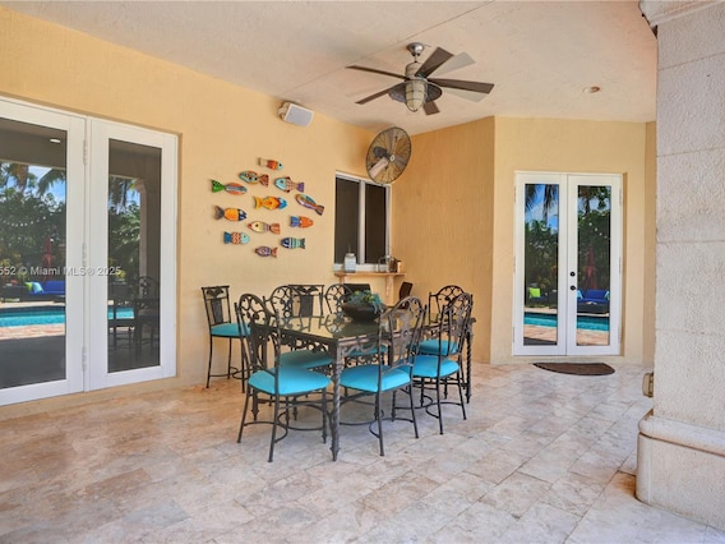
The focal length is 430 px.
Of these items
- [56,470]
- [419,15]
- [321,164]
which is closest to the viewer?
[56,470]

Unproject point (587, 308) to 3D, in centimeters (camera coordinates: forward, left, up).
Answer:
(522, -276, -45)

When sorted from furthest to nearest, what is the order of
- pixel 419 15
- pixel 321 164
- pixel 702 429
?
pixel 321 164 > pixel 419 15 > pixel 702 429

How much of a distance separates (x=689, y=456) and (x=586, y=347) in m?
3.51

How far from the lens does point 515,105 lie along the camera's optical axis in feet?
15.5

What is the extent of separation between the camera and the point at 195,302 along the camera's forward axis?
407 centimetres

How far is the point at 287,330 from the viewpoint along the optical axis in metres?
2.76

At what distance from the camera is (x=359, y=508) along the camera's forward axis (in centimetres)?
201

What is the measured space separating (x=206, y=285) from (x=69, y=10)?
2330 millimetres

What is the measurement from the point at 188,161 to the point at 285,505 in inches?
124

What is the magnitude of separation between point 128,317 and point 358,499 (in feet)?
8.81

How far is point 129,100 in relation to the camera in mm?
3617

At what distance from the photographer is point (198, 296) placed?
4.08 m

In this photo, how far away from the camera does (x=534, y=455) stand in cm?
260

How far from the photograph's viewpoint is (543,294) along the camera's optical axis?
5.22 metres

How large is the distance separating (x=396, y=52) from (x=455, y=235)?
2.51 meters

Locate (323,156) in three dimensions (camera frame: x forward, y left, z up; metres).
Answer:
(5.18, 0.47, 1.40)

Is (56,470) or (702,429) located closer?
(702,429)

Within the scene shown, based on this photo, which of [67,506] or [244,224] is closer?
[67,506]

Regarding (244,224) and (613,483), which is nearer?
(613,483)

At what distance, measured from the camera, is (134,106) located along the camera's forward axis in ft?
12.0

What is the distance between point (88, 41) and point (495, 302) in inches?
184

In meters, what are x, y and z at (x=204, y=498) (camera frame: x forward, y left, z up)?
(2.09, 0.77, -1.11)
